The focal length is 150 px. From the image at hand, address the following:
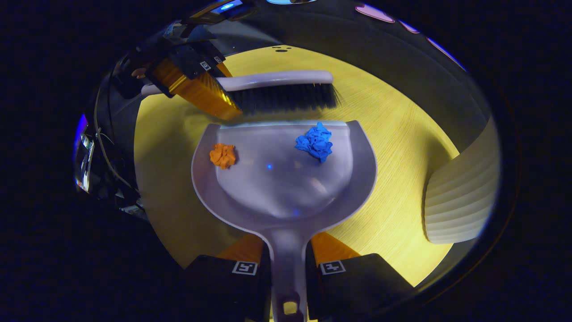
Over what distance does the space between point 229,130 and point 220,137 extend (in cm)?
1.6

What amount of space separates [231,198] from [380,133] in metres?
0.253

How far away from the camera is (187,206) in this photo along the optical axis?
167mm

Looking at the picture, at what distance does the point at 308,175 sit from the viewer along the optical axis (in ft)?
0.540

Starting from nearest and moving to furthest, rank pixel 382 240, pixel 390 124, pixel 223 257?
pixel 223 257, pixel 382 240, pixel 390 124

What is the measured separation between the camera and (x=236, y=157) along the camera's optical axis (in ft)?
0.575

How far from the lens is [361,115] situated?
8.56 inches

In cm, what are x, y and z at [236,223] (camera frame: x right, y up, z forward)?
(-4.6, -6.2, 11.5)

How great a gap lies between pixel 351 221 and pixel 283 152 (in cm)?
12.9

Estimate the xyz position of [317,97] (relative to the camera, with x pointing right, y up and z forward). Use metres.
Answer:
(0.037, 0.093, 0.154)

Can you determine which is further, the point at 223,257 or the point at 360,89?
the point at 360,89

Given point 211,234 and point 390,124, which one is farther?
point 390,124

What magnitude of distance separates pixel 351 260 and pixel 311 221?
0.072m

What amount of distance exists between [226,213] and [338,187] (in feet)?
0.415

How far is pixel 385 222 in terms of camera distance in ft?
0.466

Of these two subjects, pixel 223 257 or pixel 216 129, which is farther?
pixel 216 129

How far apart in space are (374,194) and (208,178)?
20.8 centimetres

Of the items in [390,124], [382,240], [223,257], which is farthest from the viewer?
[390,124]

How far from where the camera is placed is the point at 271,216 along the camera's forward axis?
14.5 cm

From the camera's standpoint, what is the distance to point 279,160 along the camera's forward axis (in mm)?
172

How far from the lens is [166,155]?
0.199 m

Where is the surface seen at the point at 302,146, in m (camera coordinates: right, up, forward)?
(0.019, 0.025, 0.171)

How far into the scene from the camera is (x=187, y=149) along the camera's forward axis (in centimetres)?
20.4
